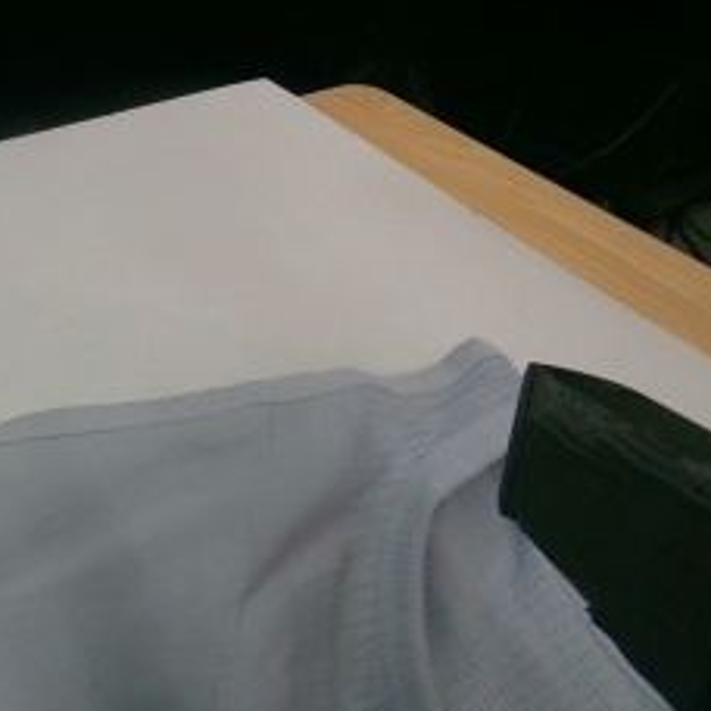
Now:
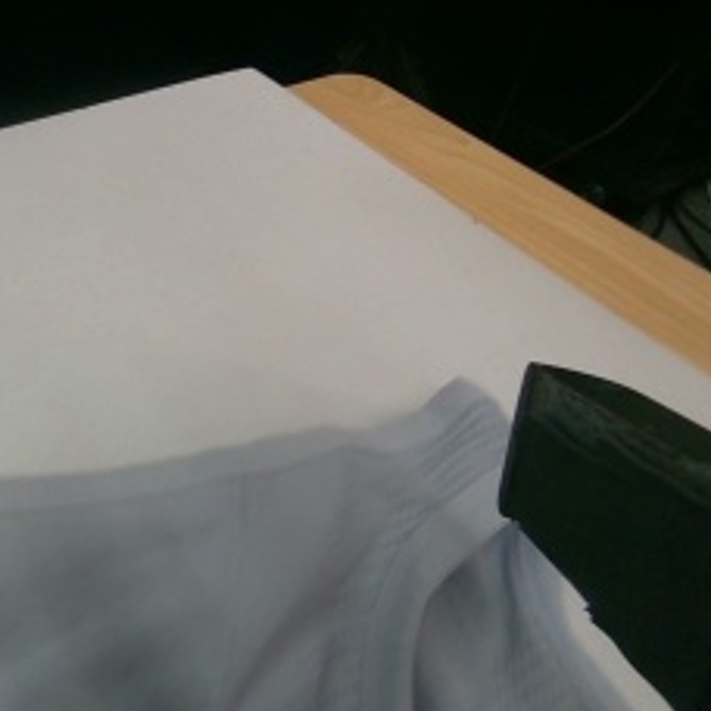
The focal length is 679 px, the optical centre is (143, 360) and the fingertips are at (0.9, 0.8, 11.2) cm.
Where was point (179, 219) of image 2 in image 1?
[200, 211]
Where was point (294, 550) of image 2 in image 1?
[316, 469]
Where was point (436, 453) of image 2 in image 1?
[449, 397]
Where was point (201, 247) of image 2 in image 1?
[221, 234]
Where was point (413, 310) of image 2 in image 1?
[420, 286]
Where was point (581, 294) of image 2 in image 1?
[575, 276]
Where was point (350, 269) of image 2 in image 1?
[361, 252]
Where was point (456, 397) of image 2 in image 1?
[469, 353]
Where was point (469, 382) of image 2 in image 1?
[481, 340]
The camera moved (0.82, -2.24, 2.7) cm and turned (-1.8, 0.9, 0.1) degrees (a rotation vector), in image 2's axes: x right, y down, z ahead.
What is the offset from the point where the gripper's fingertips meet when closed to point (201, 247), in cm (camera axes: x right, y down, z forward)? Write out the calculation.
Match in image 1: (221, 234)
Lens distortion: small
With the camera's turn undone = (221, 234) rotated by (1.8, -0.9, -0.1) degrees = (210, 212)
Shift in y = 212 − 247 = -35 px
Pixels from centre = 212 − 360 = -148 px
Depth = (focal length × move down − pixels from centre × move ahead) / shift = (679 × (-2.24) − (-148) × 2.7) / (-35) = (-1520.96 − (-399.6)) / (-35) = -1121.36 / (-35) = 32.0 cm
Right of the camera = (x − centre x) × depth / focal length = (201 − 143) × 32.0 / 679 = 2.7 cm
Down from the camera = (y − centre y) × depth / focal length = (247 − 360) × 32.0 / 679 = -5.3 cm
From the fingertips = (right, down, depth) − fingertips = (2.7, -5.3, 32.0) − (0.9, 0.8, 11.2) = (1.8, -6.1, 20.8) cm
Would closing now pinch that exact spot? no
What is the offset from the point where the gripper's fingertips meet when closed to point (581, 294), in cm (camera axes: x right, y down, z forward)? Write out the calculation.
Match in image 1: (575, 276)
Lens distortion: small
With the camera's turn undone = (575, 276) rotated by (1.8, -0.9, -0.1) degrees = (562, 254)
Shift in y = 254 − 294 = -40 px
Pixels from centre = 254 − 360 = -106 px
Depth = (focal length × move down − pixels from centre × move ahead) / shift = (679 × (-2.24) − (-106) × 2.7) / (-40) = (-1520.96 − (-286.2)) / (-40) = -1234.76 / (-40) = 30.9 cm
Right of the camera ≈ 20.2 cm
Down from the camera ≈ -3.0 cm
From the fingertips = (right, down, depth) − fingertips = (20.2, -3.0, 30.9) − (0.9, 0.8, 11.2) = (19.3, -3.8, 19.7) cm
Would closing now pinch that exact spot? no
